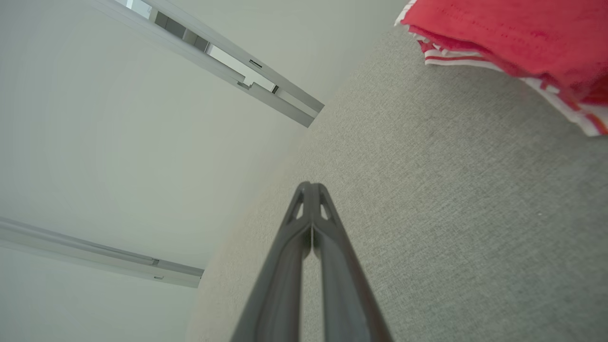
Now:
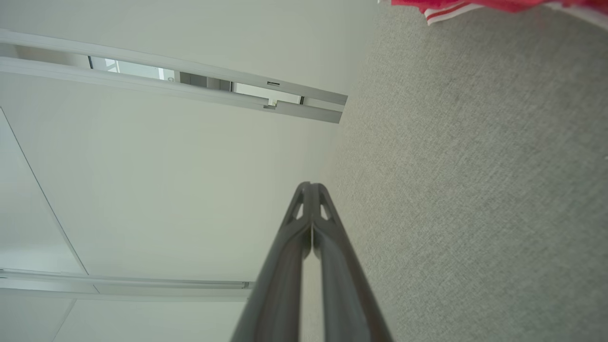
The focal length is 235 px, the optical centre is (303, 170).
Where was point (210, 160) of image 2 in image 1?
[159, 118]
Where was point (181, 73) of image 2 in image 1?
[159, 13]
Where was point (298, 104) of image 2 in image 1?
[271, 93]
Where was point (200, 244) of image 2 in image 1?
[117, 205]
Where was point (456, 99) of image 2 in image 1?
[430, 134]
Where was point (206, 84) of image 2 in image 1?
[182, 36]
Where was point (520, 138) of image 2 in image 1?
[475, 182]
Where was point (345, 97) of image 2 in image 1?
[319, 103]
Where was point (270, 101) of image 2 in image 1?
[245, 80]
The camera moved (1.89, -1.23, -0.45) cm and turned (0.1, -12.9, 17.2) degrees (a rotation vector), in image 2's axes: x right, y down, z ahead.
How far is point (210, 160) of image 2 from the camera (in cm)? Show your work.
Match in image 1: (159, 118)
Lens distortion: small
Corrected for the turn = (159, 118) rotated by (-0.1, 12.9, -17.2) degrees = (216, 157)
Shift in x = 216 − 210 = 6 px, too small to triangulate
Estimated depth ≈ 79.9 cm
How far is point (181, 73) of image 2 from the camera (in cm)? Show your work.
Match in image 1: (159, 13)
Lens distortion: small
Corrected for the turn = (159, 13) rotated by (-0.1, 12.9, -17.2) degrees = (190, 68)
Shift in x = 190 − 181 = 9 px, too small to triangulate
Estimated depth ≈ 64.4 cm
